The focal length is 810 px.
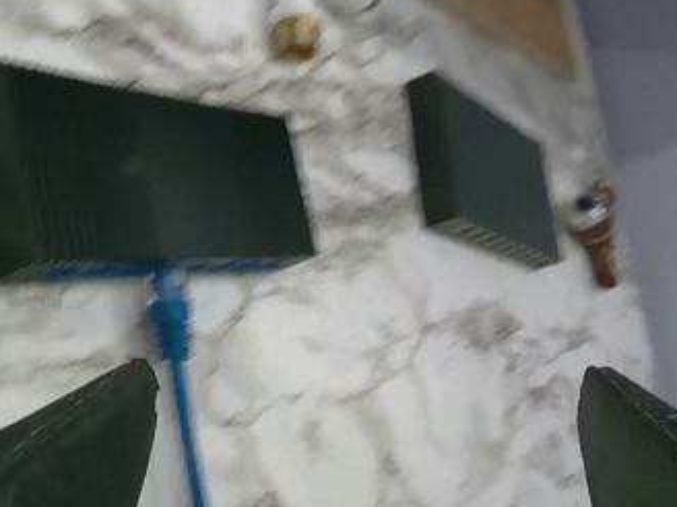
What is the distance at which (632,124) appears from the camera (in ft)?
2.870

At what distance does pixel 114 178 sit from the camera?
0.917ft

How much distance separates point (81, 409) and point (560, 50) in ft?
2.383

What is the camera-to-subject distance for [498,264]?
1.840 feet

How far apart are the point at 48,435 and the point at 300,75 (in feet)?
1.127

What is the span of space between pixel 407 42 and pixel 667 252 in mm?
443

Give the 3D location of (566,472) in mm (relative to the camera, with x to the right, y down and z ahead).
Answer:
(163, 157, 562)

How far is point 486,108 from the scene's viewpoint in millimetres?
551

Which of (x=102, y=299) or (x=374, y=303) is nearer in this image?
(x=102, y=299)

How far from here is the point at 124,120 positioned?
0.951 feet

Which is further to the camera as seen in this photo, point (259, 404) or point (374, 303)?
point (374, 303)

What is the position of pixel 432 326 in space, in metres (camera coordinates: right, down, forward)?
(0.055, 0.043, 0.470)

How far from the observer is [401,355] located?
1.429ft

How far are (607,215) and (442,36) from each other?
0.215 m

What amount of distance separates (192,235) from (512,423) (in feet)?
0.977

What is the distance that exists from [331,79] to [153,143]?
0.179 meters

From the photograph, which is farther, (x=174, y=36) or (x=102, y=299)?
(x=174, y=36)

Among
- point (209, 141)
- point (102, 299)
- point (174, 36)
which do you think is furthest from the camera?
point (174, 36)

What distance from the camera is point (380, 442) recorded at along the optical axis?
401 mm

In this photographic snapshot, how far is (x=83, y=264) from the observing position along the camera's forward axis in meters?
0.265

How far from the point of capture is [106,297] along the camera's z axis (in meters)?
0.296

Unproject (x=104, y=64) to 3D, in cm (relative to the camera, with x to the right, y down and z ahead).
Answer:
(-9.1, -7.4, 32.6)

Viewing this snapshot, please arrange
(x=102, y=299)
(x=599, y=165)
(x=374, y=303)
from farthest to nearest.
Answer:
(x=599, y=165) > (x=374, y=303) > (x=102, y=299)
